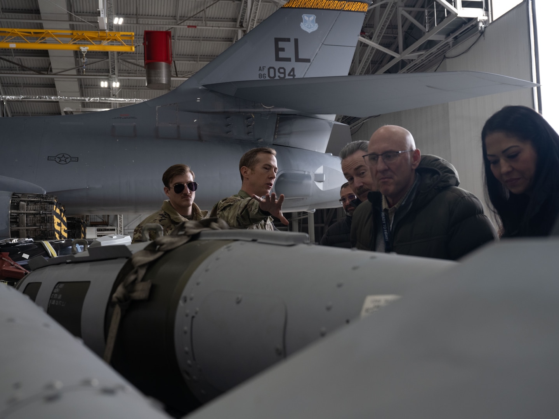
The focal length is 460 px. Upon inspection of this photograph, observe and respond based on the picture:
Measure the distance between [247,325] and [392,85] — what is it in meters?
4.33

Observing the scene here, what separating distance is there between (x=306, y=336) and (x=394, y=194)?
1.14m

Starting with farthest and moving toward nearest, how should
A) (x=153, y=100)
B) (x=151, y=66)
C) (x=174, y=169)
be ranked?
(x=151, y=66) > (x=153, y=100) > (x=174, y=169)

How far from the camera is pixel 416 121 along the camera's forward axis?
1260cm

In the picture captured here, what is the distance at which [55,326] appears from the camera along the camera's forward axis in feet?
3.70

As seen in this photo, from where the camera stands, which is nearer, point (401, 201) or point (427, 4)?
point (401, 201)

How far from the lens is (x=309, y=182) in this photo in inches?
253

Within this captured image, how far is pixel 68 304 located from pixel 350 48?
5.98 m

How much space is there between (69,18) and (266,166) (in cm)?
1134

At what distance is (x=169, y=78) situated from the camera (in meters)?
8.34

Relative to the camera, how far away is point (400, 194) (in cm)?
209

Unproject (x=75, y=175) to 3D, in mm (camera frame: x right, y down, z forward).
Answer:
(-2573, -433, 5852)

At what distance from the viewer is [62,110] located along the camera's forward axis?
600 inches

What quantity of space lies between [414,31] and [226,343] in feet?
43.0

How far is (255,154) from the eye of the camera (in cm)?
280

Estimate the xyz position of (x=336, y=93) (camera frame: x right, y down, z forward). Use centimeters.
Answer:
(66, -134, 537)

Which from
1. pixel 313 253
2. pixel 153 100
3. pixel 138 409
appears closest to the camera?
pixel 138 409

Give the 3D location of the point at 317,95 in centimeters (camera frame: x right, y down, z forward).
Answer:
(45, -135, 551)

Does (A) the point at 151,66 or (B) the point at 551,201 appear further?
(A) the point at 151,66

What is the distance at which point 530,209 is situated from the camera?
62.8 inches

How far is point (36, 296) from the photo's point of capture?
2.40 meters

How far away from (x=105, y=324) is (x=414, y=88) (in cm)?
424

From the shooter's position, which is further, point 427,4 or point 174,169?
point 427,4
